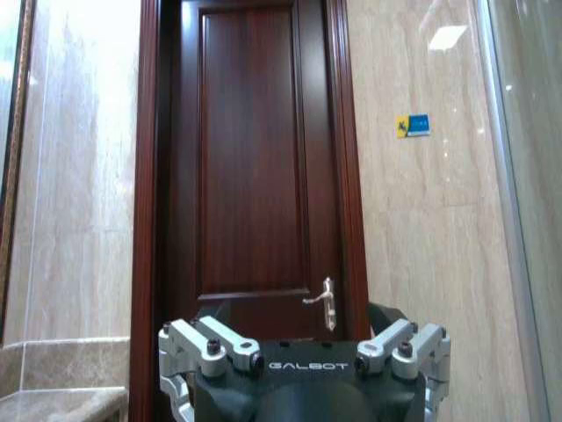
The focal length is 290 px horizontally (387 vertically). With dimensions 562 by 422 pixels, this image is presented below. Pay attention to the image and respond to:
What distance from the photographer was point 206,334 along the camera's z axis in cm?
14.4

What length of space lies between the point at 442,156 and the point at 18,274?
1.537 meters

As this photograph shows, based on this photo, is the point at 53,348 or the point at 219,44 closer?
the point at 53,348

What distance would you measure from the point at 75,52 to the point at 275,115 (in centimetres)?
82.2

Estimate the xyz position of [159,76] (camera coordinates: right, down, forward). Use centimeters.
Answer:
(-48.2, -39.3, 110.5)

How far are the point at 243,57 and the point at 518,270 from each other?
1.160 m

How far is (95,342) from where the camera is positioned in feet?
3.112

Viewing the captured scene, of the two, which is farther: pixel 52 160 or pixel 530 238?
pixel 52 160

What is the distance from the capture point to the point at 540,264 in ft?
2.905

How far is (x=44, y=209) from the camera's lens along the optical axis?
1048 mm

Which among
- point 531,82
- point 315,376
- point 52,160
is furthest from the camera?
point 52,160

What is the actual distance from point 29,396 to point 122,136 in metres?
0.702

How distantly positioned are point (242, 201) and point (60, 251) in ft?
2.188

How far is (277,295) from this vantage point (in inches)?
41.38

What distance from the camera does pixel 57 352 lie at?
3.112 feet

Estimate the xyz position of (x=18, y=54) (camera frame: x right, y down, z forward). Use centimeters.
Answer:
(-101.9, -45.3, 110.1)

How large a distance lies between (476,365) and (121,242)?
1238 millimetres

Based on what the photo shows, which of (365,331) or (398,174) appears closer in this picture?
(365,331)

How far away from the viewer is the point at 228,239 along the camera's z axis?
1.092m

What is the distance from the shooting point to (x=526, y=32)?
1.008 meters

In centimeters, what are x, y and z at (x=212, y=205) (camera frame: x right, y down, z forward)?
(-27.5, -1.9, 111.1)

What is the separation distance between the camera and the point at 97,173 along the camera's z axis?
3.482ft

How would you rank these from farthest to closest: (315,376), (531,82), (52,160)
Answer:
(52,160) → (531,82) → (315,376)
